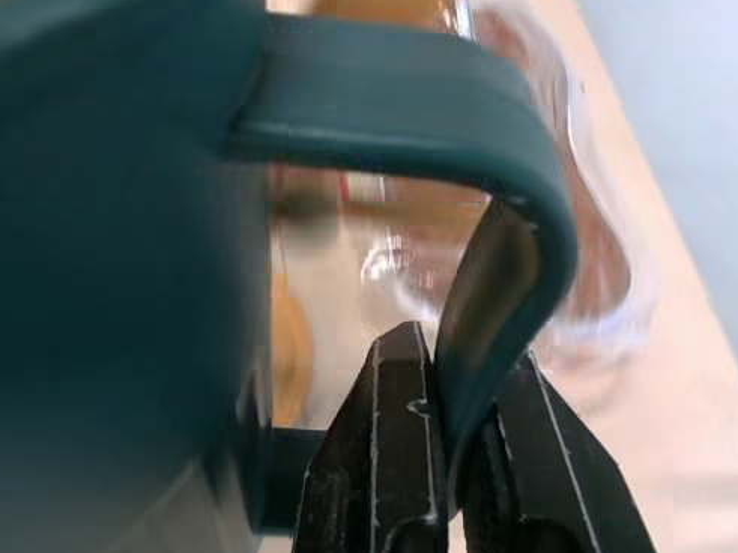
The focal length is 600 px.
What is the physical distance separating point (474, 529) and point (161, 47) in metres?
0.063

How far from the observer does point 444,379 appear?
0.241 ft

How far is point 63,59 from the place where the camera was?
5.0cm

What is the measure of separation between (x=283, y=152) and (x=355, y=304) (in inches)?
9.29

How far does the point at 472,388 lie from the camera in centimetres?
6.6

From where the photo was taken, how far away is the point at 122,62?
0.054 metres

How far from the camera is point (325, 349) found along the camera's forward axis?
273 mm

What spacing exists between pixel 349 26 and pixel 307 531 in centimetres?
5.2

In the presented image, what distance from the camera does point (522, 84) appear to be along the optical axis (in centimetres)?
6.2

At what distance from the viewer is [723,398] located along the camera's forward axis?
0.379 metres

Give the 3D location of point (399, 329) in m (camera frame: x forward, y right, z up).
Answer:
(0.086, 0.004, -0.008)

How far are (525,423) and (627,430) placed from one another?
0.962 ft

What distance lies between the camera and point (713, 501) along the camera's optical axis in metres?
0.335

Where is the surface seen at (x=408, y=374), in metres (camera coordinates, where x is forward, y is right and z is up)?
(0.074, 0.005, -0.012)

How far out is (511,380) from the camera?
0.232 feet

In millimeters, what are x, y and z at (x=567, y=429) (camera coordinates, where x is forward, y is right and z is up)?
(66, 22, -17)
